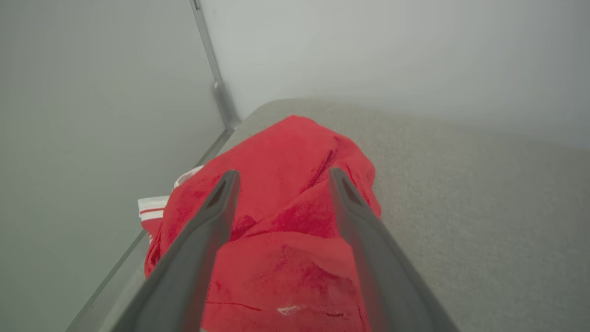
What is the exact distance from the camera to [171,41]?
506 mm

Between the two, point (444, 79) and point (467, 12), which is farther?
point (444, 79)

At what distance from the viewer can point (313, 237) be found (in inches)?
7.11

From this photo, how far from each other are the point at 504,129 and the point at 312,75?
0.461m

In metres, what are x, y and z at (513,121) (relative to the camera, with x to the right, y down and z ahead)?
(0.481, -0.081, 0.477)

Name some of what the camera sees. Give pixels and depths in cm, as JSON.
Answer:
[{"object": "white red-striped sleeve", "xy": [152, 210], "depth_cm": 26.7}]

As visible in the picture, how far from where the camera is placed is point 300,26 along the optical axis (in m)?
0.509

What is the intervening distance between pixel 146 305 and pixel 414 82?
1.905 ft

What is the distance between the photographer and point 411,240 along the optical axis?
0.228m

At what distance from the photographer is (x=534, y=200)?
25.3 cm

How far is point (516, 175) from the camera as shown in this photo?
281mm

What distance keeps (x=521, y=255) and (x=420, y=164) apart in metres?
0.137

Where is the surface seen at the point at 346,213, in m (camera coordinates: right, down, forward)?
(0.019, 0.019, 0.080)

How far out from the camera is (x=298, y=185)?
21.9 cm

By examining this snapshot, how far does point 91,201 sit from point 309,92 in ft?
1.785

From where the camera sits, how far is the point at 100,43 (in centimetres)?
37.3

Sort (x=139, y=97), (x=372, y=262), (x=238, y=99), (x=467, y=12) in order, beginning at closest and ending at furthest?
1. (x=372, y=262)
2. (x=467, y=12)
3. (x=139, y=97)
4. (x=238, y=99)
